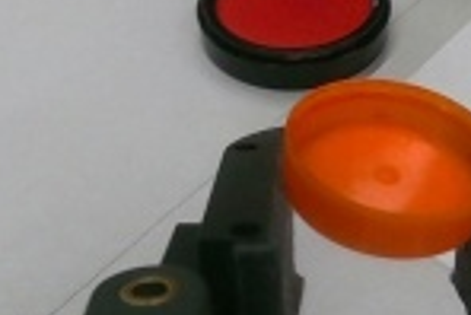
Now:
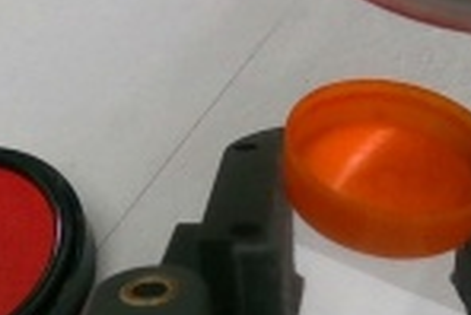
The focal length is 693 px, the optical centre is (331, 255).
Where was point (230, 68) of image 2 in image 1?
out of view
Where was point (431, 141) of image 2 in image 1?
moved
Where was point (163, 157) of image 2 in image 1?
out of view
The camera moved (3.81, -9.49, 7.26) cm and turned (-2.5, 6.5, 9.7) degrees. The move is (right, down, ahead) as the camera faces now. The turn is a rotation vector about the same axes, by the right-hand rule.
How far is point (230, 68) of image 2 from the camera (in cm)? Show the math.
Match in image 1: out of view, so can't triangulate
Estimated depth: about 21.8 cm
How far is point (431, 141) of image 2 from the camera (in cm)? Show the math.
Match in image 1: it moved, so can't triangulate
Estimated depth: about 8.2 cm
